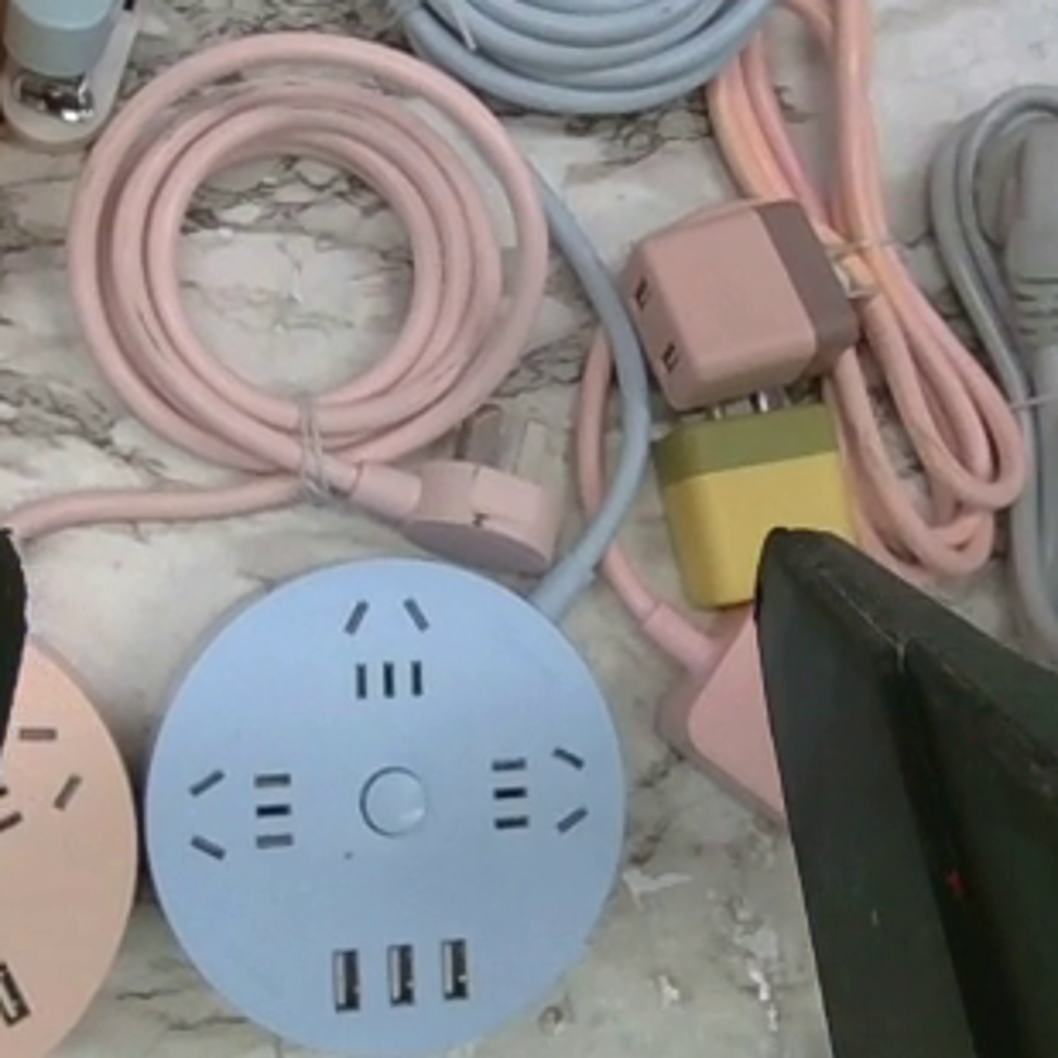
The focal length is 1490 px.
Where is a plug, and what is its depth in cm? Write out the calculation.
Pixel: (734, 292)
Opposite edges: (645, 340), (830, 267)
Size in the image = √((830 - 645)² + (340 - 267)²) = 199 px
Real size ≈ 4.8 cm
Distance = focal length · real size / size in the image = 1490 · 4.8 / 199 = 35.9 cm
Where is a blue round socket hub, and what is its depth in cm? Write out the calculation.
Pixel: (381, 772)
Opposite edges: (385, 559), (385, 1056)
Size in the image = 1056 - 559 = 497 px
Real size ≈ 10.6 cm
Distance = focal length · real size / size in the image = 1490 · 10.6 / 497 = 31.8 cm
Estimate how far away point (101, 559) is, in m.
0.349
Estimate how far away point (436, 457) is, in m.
0.366
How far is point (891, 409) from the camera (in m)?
0.394
